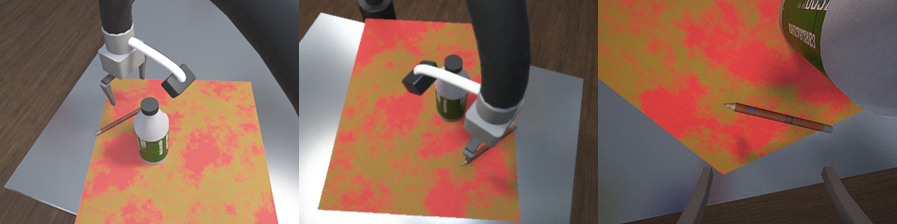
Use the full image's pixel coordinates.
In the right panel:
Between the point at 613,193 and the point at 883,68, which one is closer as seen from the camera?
the point at 883,68

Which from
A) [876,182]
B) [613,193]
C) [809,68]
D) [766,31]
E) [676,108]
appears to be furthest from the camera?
[876,182]

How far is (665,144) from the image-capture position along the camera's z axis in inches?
9.22

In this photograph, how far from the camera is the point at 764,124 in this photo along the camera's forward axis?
21.2 cm

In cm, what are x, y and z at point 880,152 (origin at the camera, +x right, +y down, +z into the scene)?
(20.3, 6.2, 24.5)

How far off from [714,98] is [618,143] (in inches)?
6.52

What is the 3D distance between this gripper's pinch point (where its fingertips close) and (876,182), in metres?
1.897

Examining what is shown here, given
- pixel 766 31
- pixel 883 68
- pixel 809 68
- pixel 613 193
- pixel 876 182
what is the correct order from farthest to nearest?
pixel 876 182
pixel 613 193
pixel 809 68
pixel 766 31
pixel 883 68

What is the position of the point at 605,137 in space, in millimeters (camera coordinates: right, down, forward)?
(-201, 37, 226)

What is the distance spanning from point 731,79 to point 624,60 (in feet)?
0.364

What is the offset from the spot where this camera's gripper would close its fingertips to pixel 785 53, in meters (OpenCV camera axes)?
(0.023, -0.106, 0.036)

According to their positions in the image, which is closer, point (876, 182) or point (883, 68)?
point (883, 68)

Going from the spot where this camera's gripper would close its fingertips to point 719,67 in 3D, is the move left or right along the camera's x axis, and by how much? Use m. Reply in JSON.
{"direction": "left", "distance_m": 0.045}

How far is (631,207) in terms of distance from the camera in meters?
0.335

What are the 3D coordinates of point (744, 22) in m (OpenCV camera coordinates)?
(-0.002, -0.082, 0.146)

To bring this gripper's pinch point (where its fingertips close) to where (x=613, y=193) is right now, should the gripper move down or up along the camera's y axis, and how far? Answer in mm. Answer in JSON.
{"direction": "down", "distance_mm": 111}

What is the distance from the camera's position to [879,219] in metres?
1.892

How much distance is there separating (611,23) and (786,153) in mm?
254

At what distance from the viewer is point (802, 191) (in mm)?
1561

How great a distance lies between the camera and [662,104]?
19.5 centimetres

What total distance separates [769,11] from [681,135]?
18.4 centimetres

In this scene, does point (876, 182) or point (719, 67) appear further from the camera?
point (876, 182)

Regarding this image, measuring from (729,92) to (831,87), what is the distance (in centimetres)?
11.7

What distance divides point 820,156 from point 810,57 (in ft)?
0.684

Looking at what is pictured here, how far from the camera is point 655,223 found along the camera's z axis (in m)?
1.942

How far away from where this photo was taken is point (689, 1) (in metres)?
0.137

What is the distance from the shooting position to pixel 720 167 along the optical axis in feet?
0.861
